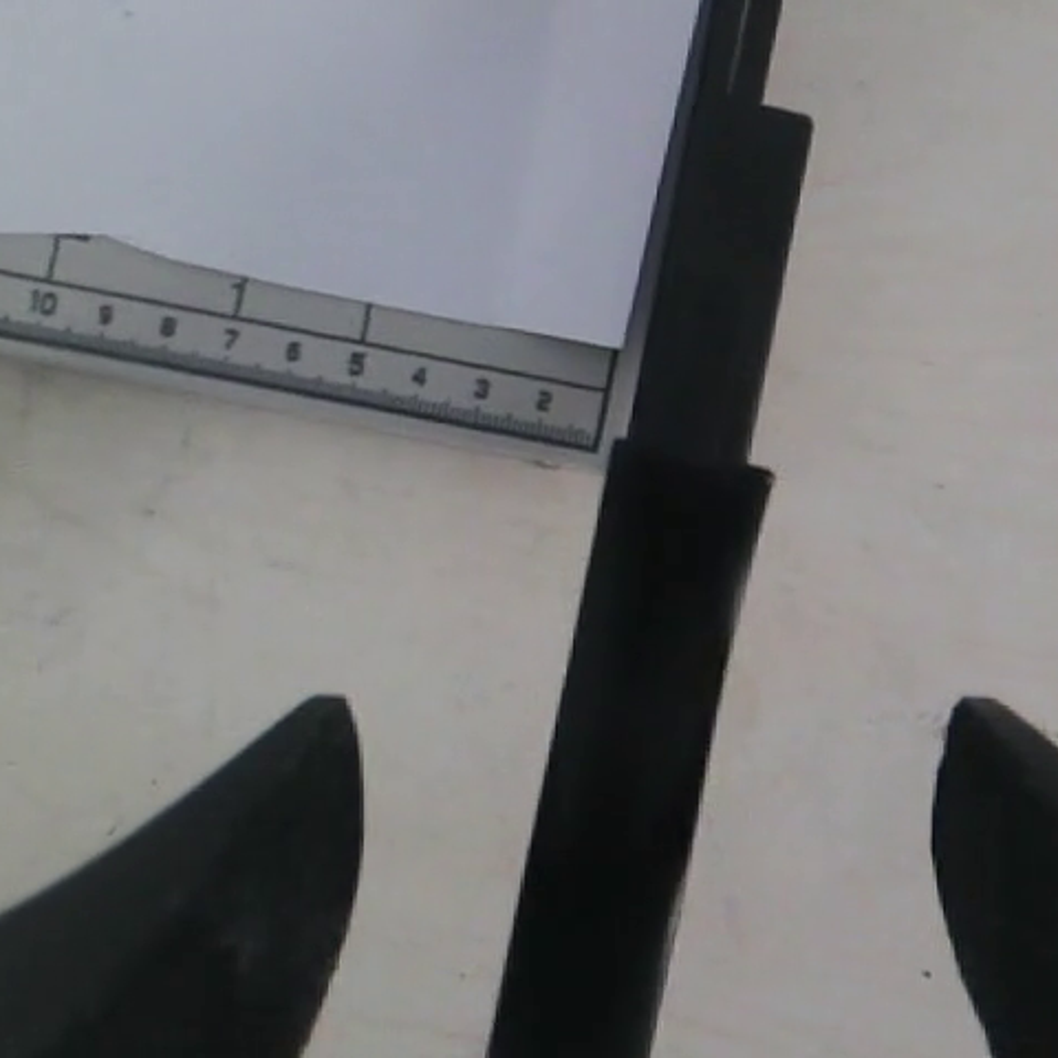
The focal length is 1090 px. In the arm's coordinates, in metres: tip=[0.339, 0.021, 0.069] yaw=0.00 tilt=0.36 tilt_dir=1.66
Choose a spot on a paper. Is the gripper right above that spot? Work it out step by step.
Paper: at (426, 155)
Going straight down, the gripper lands at: (654, 765)
Gap right in the picture ≈ -0.038 m
Gap up in the picture ≈ 0.085 m
Picture right, in the arm's axes = (cos(yaw), sin(yaw)) = (cos(0.00), sin(0.00)) = (1.000, 0.000)
Picture up, in the arm's axes = (-sin(yaw), cos(yaw)) = (0.000, 1.000)
Move = gap right × picture right + gap up × picture up = -0.038 × (1.000, 0.000) + 0.085 × (0.000, 1.000) = (-0.038, 0.085) m
New position = tip + move = (0.339, 0.021) + (-0.038, 0.085) = (0.301, 0.106) m
Distance to move = √((-0.038)² + 0.085²) = 0.093 m
Lined up (within 0.02 m)? 0.093 ≥ 0.02, so no
